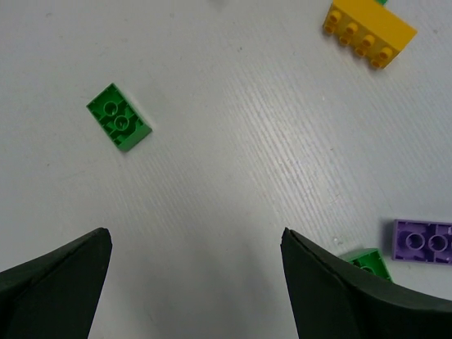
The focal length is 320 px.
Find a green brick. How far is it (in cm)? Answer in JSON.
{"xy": [125, 128], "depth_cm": 27.1}
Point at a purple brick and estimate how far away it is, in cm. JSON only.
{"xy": [420, 241], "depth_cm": 24.1}
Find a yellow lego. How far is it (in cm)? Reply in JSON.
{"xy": [364, 24], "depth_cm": 23.6}
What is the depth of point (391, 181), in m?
0.261
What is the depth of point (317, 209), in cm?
26.9
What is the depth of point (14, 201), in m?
0.308
